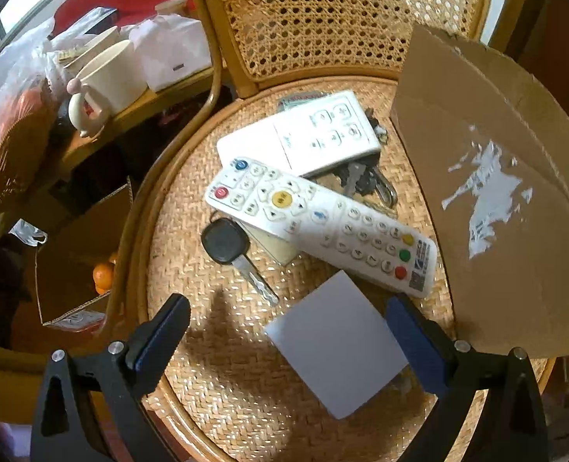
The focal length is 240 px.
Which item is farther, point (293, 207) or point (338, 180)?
point (338, 180)

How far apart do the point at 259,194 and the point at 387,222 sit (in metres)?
0.08

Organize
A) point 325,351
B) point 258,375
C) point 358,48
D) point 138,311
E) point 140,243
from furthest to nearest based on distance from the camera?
point 358,48 → point 140,243 → point 138,311 → point 258,375 → point 325,351

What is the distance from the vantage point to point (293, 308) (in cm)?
11.4

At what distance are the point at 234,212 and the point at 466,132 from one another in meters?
0.15

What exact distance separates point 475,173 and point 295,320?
5.19 inches

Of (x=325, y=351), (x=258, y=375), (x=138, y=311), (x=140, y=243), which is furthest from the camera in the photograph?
(x=140, y=243)

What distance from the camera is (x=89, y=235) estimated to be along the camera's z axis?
0.41 meters

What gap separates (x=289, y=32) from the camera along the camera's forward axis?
19.1 centimetres

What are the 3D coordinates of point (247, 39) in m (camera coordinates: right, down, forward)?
(-0.039, -0.195, 0.186)

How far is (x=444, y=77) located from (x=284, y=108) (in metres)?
0.13

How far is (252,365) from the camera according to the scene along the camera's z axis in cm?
12.9

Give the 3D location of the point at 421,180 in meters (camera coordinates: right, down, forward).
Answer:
(0.111, -0.041, 0.168)

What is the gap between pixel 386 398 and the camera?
0.11m

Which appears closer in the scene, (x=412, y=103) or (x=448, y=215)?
(x=448, y=215)

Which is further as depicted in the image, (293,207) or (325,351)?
(293,207)

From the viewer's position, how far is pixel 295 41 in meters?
0.20

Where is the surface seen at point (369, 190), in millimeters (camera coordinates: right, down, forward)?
(61, -29, 164)

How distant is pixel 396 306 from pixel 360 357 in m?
0.03

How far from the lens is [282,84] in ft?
0.81

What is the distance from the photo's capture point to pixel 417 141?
0.548 ft

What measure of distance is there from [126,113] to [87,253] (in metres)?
0.41

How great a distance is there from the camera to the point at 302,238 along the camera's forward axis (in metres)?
0.13
